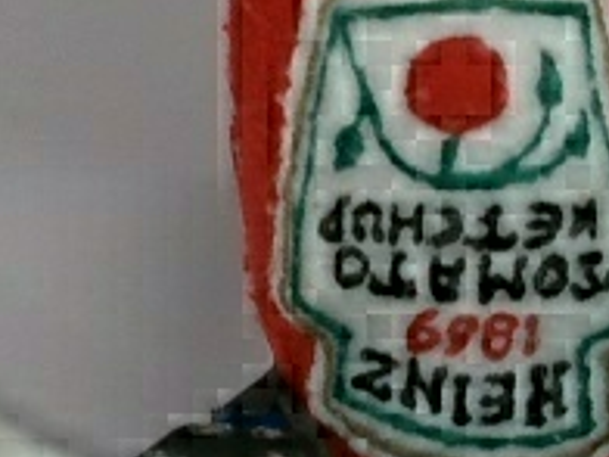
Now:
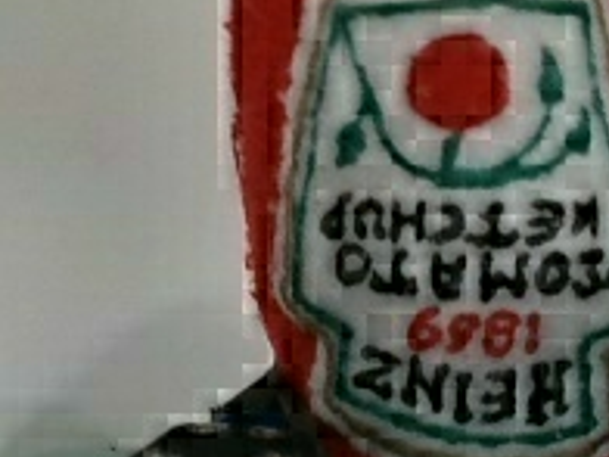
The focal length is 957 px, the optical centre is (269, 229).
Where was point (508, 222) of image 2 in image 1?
moved
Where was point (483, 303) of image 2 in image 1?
moved
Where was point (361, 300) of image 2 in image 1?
moved
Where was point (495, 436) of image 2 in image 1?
moved
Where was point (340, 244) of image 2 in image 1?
moved
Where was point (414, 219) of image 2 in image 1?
moved
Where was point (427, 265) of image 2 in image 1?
moved
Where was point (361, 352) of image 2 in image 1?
moved
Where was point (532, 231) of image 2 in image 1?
moved
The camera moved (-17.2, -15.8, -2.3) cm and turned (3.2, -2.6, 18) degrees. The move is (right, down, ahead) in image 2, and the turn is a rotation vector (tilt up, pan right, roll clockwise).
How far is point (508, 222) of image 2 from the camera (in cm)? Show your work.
In image 1: it moved, so can't triangulate
Depth ~ 14.5 cm
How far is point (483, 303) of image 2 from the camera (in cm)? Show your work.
In image 1: it moved, so can't triangulate
Depth ~ 14.5 cm
